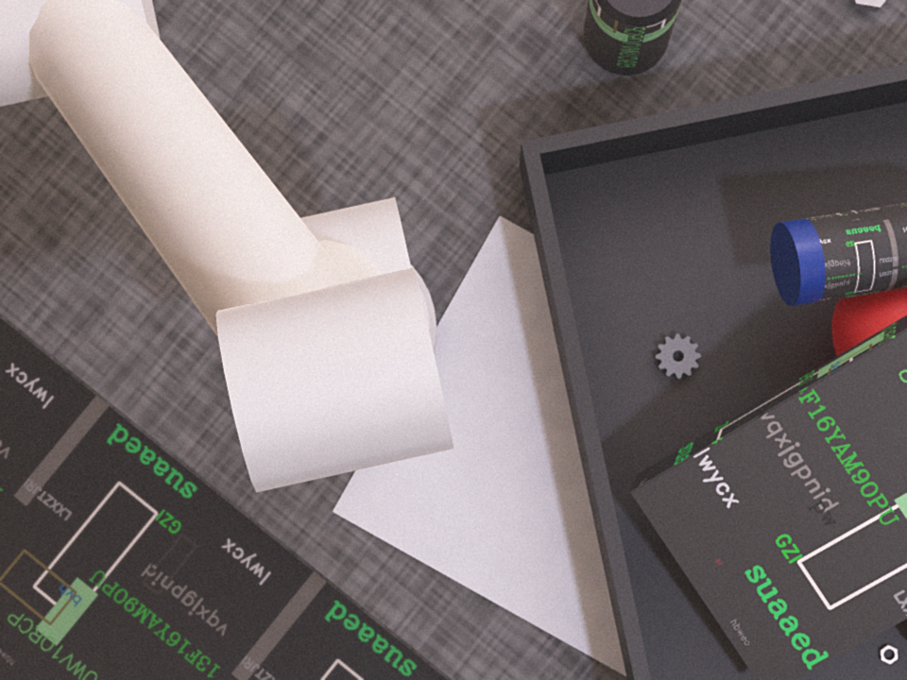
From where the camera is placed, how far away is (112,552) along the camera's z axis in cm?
236.5

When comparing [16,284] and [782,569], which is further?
[16,284]

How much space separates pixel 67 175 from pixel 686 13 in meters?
0.395

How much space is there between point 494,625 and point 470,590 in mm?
26

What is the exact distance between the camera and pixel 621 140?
153.9cm

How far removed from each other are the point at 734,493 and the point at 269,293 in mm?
394

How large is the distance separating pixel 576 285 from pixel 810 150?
0.545ft

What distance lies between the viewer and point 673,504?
149.9 cm

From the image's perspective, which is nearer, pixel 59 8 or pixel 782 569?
pixel 59 8

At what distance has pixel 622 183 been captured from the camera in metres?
1.599

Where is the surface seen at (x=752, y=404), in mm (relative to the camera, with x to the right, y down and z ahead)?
(181, 39, 1582)

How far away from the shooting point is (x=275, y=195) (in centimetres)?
126.9

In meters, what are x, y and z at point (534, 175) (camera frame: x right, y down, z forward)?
(0.047, -0.096, 1.527)

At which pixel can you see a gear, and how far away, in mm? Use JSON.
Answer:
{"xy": [677, 348], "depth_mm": 1578}

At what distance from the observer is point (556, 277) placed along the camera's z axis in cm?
152.0

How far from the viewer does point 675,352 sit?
158.6cm

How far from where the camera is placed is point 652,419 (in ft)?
5.187
